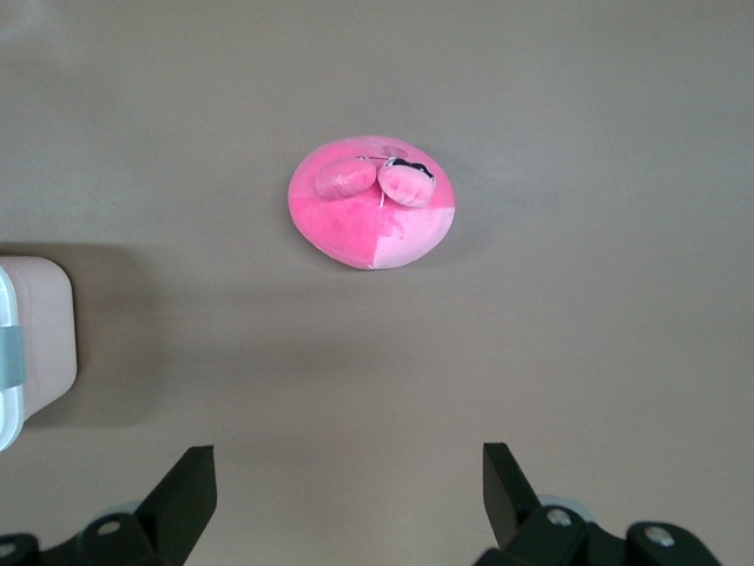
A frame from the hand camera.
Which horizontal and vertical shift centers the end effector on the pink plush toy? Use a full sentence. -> The end effector points straight at the pink plush toy after shifting 4 mm to the right and 110 mm up.
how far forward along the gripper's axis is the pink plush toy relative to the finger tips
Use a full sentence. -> Along the tool axis, the pink plush toy sits beyond the tool tip by 303 mm.
